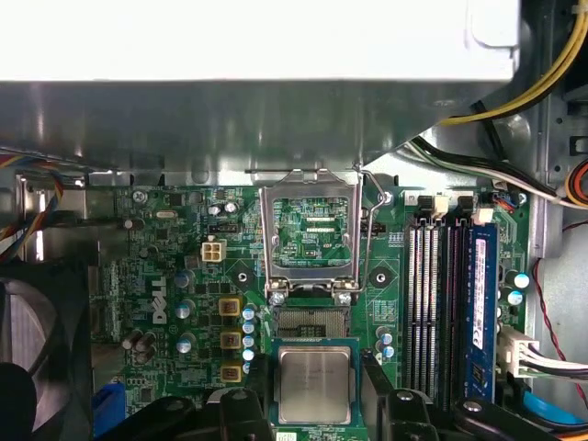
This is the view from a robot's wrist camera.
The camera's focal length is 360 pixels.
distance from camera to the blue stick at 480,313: 7 in
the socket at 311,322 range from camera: 8 in
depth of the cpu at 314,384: 6 in
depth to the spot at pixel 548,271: 8 in
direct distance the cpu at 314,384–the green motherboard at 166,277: 4 in
